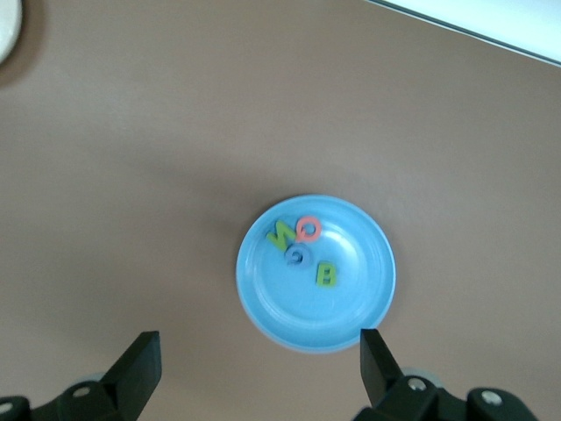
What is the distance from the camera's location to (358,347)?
0.44 meters

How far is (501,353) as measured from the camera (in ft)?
1.40

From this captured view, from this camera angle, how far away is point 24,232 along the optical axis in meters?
0.49

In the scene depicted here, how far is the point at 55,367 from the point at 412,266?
1.727 feet

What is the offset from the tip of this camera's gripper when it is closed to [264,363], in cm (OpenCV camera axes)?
(-1.4, 14.7, 29.6)

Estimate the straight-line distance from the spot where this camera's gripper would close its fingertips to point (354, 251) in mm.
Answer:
291

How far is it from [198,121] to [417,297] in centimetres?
36.8

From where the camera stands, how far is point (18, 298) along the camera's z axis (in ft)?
1.62

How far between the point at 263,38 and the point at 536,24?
32.7 cm

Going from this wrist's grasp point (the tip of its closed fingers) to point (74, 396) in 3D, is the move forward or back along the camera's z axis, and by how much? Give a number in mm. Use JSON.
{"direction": "back", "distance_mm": 63}

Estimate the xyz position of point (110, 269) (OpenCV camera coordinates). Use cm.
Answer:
(-24.2, 8.2, 47.6)

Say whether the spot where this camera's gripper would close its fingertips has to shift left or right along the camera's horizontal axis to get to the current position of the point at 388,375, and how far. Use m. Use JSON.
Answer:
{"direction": "right", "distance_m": 0.046}

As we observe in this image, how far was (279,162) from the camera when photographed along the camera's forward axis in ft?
1.46

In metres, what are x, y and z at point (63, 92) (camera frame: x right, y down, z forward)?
(-0.306, -0.167, 0.469)

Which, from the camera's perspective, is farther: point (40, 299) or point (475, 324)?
point (40, 299)

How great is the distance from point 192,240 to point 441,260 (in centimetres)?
32.7

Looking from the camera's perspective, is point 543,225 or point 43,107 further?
point 43,107

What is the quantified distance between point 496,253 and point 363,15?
0.34 meters

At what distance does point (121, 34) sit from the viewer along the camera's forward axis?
1.498ft

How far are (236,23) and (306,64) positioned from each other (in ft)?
0.35

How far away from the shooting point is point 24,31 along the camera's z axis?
0.47 meters

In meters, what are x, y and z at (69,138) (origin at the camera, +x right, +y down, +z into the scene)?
(-0.299, -0.103, 0.472)

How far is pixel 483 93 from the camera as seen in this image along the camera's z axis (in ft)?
1.36

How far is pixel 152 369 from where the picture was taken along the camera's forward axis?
13.7cm

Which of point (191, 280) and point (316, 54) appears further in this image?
point (191, 280)
